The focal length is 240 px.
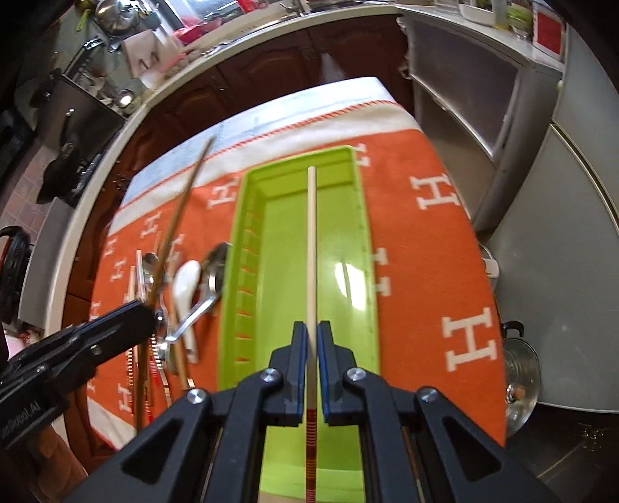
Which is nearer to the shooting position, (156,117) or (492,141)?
(492,141)

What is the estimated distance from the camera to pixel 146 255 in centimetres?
28.3

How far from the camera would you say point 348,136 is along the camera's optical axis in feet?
0.910

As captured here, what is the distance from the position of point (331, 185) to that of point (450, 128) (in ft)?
2.308

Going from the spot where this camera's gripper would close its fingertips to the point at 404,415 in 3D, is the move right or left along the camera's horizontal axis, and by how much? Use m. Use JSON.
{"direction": "right", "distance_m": 0.030}

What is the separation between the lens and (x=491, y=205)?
21.59 inches

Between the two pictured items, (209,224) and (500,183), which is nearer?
(209,224)

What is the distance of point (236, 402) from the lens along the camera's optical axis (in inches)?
2.54

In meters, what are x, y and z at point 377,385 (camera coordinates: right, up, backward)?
(0.023, -0.041, -0.072)

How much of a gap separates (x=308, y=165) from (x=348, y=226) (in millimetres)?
76

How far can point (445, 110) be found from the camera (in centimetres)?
53.2

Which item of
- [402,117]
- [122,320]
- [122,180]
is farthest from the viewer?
[122,180]

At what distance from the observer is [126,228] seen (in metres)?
0.389

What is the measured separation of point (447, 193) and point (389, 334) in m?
0.155

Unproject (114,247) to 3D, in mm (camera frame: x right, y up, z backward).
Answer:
(-428, 43, -385)

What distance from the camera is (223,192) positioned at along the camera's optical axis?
306mm

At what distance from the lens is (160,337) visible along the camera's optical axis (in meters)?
0.247

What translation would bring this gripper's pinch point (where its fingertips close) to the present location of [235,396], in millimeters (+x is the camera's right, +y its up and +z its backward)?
(-26, -6, 62)

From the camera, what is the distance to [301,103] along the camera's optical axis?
0.357 m

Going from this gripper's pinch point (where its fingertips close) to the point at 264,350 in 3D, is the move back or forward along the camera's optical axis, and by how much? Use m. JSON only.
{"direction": "forward", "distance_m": 0.074}

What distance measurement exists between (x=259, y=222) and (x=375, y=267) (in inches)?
5.08

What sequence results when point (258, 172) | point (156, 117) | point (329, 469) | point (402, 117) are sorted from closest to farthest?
point (329, 469)
point (258, 172)
point (402, 117)
point (156, 117)

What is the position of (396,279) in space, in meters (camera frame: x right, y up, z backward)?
(0.074, -0.011, -0.194)

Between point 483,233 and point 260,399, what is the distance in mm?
906

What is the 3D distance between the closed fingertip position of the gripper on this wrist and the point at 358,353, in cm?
6.8

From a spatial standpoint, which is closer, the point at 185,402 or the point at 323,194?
the point at 185,402

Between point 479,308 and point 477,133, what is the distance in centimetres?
59.0
